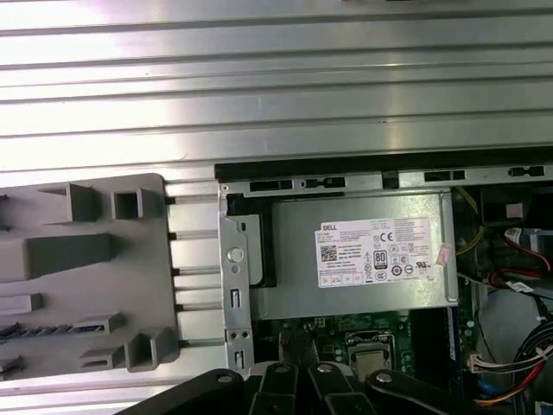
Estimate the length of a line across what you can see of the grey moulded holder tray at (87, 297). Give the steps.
Actual span ≈ 19.1 cm
Opposite edges: (78, 182), (89, 370)
Span in pixels = √((89 - 78)² + (370 - 182)²) = 188 px
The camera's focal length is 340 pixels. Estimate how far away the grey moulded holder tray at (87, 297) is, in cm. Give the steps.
Distance from the camera = focal length · actual span / span in pixels = 340 · 19.1 / 188 = 34.5 cm
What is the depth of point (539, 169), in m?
0.221
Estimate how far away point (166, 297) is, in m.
0.370
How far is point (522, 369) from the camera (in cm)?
31.8
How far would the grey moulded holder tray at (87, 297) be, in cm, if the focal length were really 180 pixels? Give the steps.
Distance from the camera = focal length · actual span / span in pixels = 180 · 19.1 / 188 = 18.3 cm
